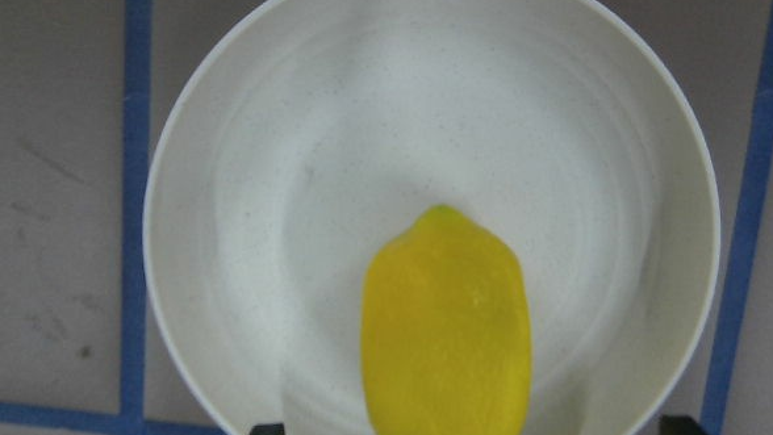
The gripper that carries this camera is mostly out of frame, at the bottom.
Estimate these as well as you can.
What do the fingertips have to move, sideways, up/down and forward/back, to reach the bowl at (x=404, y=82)? Reply in plain English.
=> 19 mm to the left, 98 mm up and 72 mm forward, gripper frame.
How far must you still advance to be level with the lemon? Tell me briefly.
=> 21 mm in the pointing direction.
In the wrist camera's image, what's the vertical gap between the lemon and the gripper's pointing direction? Tell me briefly.
=> 17 mm up relative to the gripper axis.
